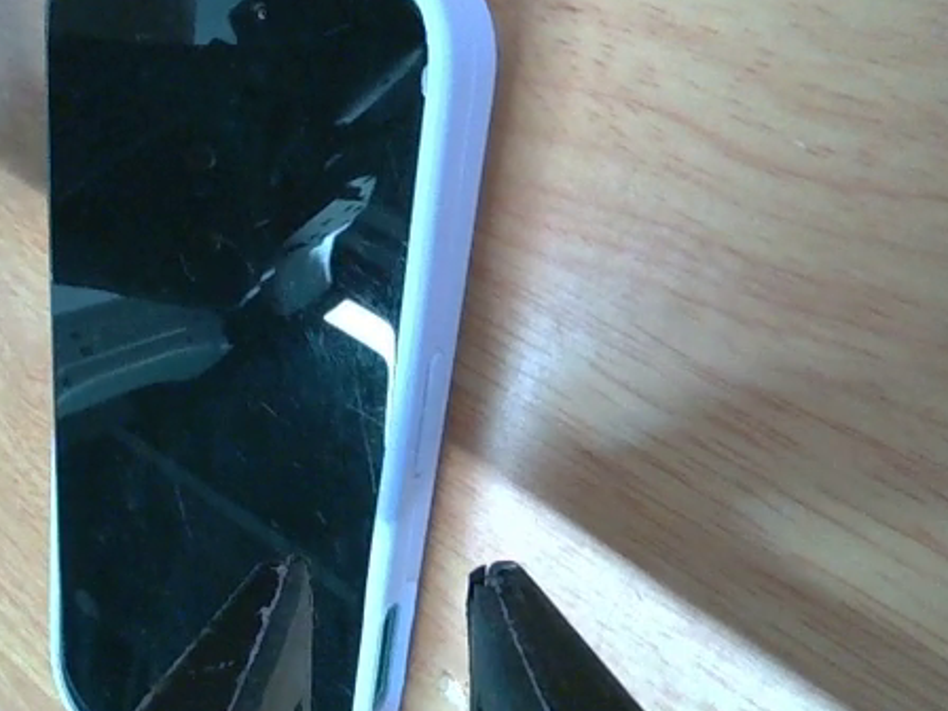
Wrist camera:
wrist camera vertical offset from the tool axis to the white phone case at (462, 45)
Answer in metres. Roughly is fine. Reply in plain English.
Moving 0.06 m up aligns it.

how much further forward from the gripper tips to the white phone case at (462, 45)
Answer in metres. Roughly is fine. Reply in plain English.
About 0.03 m.

